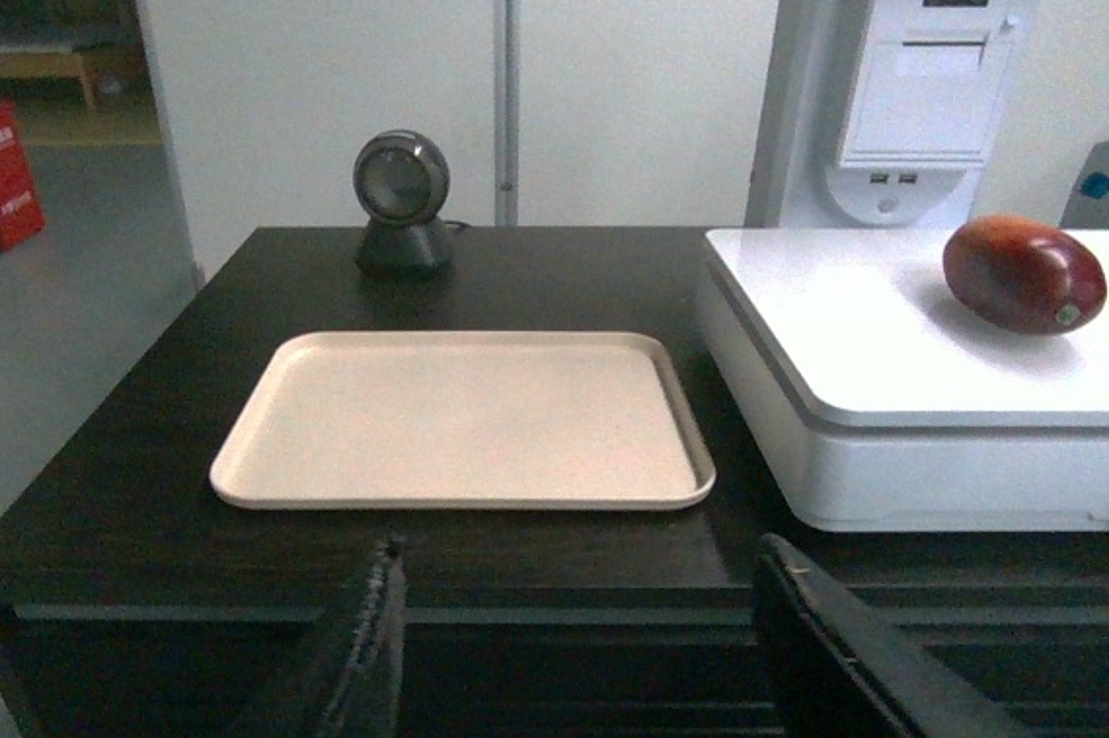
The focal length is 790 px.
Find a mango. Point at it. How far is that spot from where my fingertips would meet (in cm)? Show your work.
Where the fingertips would meet: at (574, 582), depth ≈ 10.0 cm
Mango: at (1026, 273), depth ≈ 41.9 cm
Ahead = object depth − fingertip depth = 41.9 − 10.0 = 31.9 cm
Right of the fingertips ≈ 27.0 cm
Down from the fingertips ≈ -9.3 cm
Straight-line distance = √(ahead² + right² + down²) = √(31.9² + 27.0² + (-9.3)²) = 42.8 cm
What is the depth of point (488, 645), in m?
0.415
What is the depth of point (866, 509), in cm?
39.5
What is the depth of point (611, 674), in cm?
42.1
